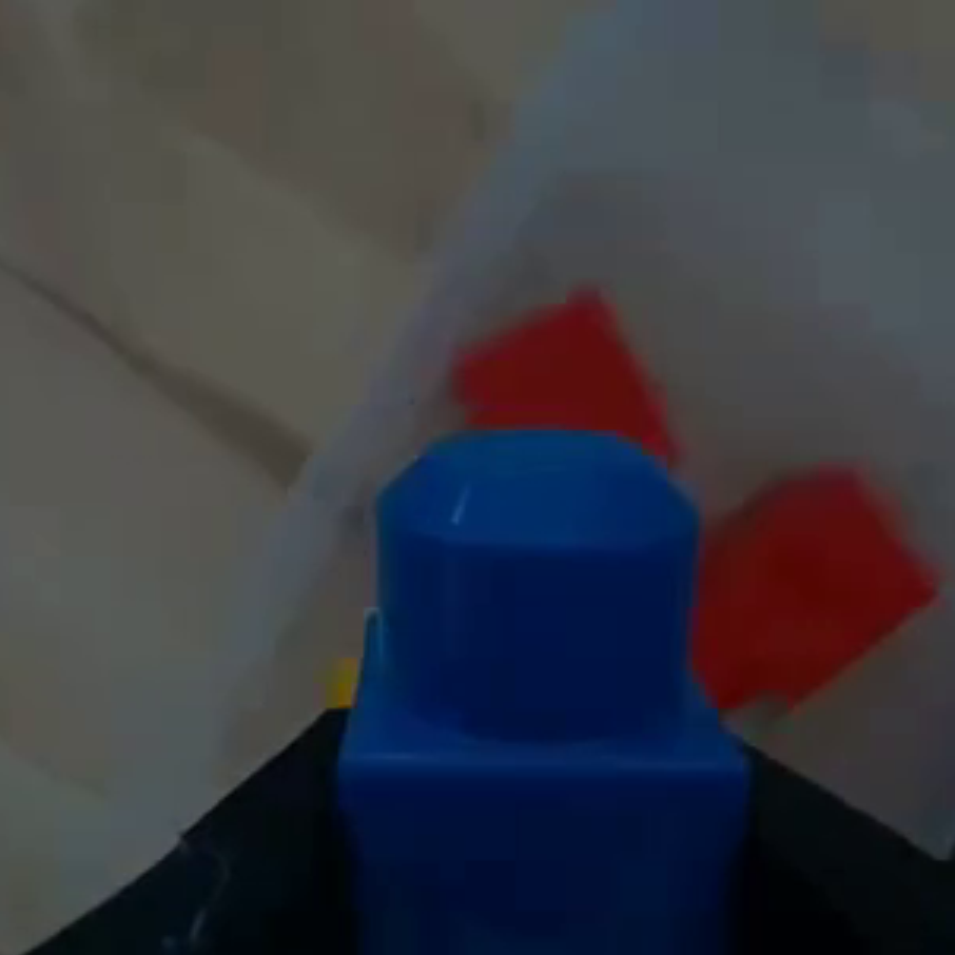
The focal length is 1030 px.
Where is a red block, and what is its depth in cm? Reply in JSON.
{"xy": [811, 580], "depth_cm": 20.6}
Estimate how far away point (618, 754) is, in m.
0.08
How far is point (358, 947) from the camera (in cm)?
8.5
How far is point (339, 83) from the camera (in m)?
0.22
